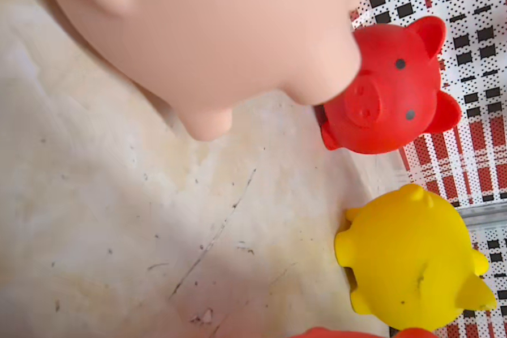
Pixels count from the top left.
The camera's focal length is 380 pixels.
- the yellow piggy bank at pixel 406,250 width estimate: 9.6 centimeters
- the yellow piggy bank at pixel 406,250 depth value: 29.5 centimeters
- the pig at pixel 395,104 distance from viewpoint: 29.2 centimeters
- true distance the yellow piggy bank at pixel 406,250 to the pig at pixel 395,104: 10.5 centimeters
